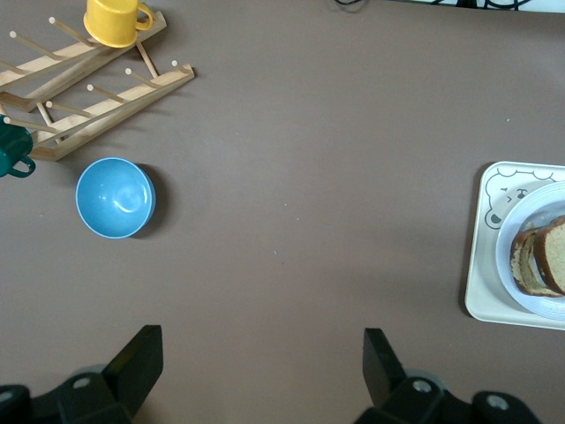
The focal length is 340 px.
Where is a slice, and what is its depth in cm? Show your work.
Pixel: (550, 238)
Opposite edges: (549, 224), (549, 287)
Apparent size = 287 - 224 = 63 px
True size: about 9.0 cm
Depth = focal length * true size / apparent size = 340 * 9.0 / 63 = 48.6 cm
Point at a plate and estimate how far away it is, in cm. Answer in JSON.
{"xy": [542, 205], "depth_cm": 53.4}
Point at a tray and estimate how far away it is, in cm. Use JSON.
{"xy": [507, 181], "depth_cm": 56.2}
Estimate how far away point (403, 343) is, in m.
0.595
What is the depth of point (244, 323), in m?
0.618
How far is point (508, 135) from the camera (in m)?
0.560
